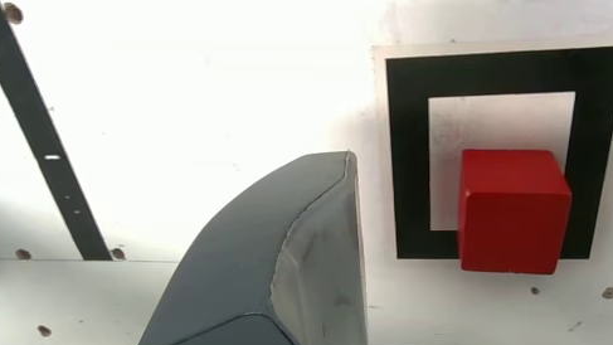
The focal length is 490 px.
<question>Is the solid red cube small enough across to fit a 23 mm opening?</question>
<answer>no</answer>
<question>depth of the solid red cube
(in mm) A rough figure will do. Use a full sentence.</question>
<answer>Seen from the camera, the solid red cube lies at a depth of 189 mm.</answer>
